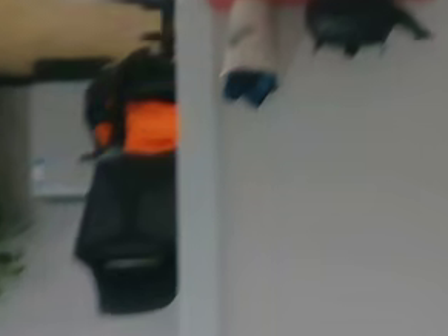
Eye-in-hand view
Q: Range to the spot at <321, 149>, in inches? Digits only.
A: 58
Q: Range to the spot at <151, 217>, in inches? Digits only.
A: 134
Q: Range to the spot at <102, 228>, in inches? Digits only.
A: 136
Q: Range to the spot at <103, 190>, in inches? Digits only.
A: 136
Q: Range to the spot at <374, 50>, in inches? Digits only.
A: 57
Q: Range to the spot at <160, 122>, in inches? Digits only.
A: 128
